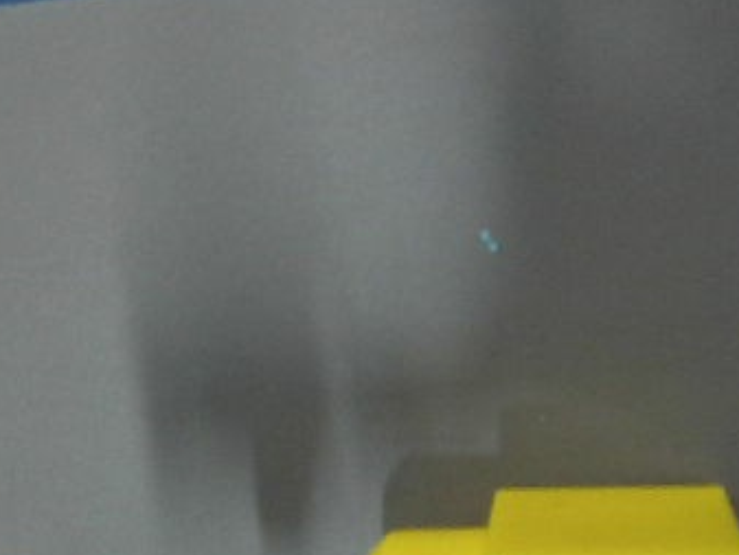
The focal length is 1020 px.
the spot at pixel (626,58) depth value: 15.8 centimetres
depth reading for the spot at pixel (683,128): 15.7 centimetres
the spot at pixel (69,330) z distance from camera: 18.1 centimetres
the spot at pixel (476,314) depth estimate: 16.8 centimetres
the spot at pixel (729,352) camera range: 16.0 centimetres
